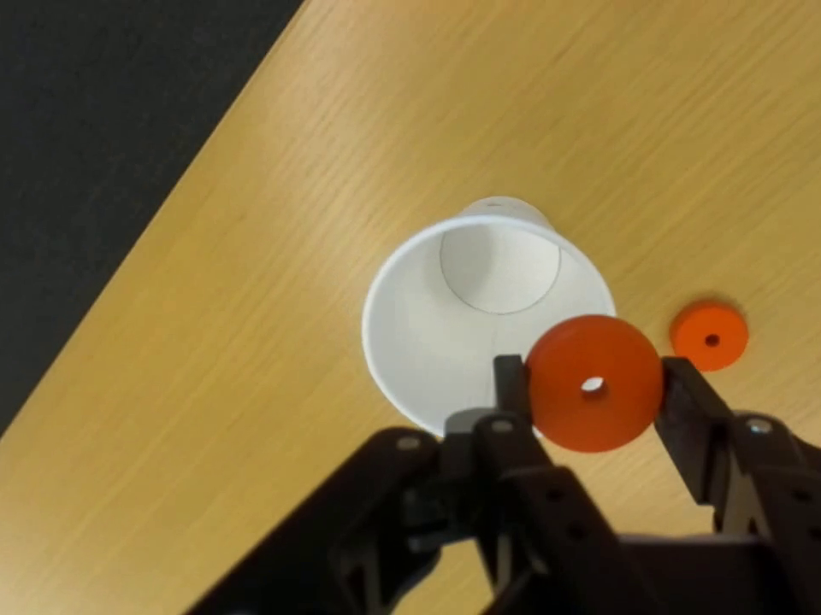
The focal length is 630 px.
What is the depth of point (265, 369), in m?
0.359
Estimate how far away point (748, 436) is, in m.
0.123
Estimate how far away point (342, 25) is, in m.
0.286
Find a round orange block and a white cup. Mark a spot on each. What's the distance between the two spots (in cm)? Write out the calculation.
Round orange block: at (593, 360), depth ≈ 16.0 cm
White cup: at (487, 278), depth ≈ 32.2 cm
Difference across the image ≈ 3.8 cm
Depth difference = 32.2 - 16.0 = 16.2 cm
Straight-line distance = sqrt(difference across the image^2 + depth difference^2) = sqrt(3.8^2 + 16.2^2) = 16.6 cm
